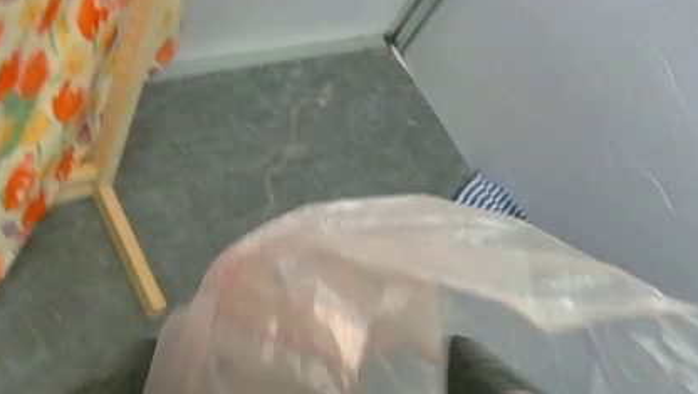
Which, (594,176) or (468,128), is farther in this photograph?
(468,128)

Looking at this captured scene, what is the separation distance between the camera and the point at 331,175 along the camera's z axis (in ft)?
2.64

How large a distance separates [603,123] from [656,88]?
0.228 ft

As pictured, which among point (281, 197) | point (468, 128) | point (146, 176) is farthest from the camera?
point (468, 128)

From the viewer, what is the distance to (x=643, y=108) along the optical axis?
759 mm

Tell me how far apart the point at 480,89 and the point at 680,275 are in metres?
0.32

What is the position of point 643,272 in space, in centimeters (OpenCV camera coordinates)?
(31.9, 8.3, 79.9)

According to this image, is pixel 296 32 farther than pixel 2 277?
Yes

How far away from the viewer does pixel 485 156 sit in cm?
93.1

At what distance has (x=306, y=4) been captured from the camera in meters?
0.84

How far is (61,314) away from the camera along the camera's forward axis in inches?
23.37

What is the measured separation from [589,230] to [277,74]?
1.305 ft

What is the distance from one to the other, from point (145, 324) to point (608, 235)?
51.2 cm

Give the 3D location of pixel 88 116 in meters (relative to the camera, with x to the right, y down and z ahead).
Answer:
(-0.205, -0.063, 0.567)

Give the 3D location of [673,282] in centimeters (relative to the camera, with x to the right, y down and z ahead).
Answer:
(34.1, 9.1, 77.3)

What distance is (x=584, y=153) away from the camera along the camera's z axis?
822 millimetres

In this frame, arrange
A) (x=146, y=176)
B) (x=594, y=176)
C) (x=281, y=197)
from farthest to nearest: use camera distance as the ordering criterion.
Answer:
(x=594, y=176) → (x=281, y=197) → (x=146, y=176)

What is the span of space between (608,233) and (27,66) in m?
0.62

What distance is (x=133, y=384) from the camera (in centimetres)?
11.9

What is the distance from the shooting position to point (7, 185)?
0.51 m

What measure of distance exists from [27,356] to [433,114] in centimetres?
56.4

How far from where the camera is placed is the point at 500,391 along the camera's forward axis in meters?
0.11

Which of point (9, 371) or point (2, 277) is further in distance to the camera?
point (2, 277)
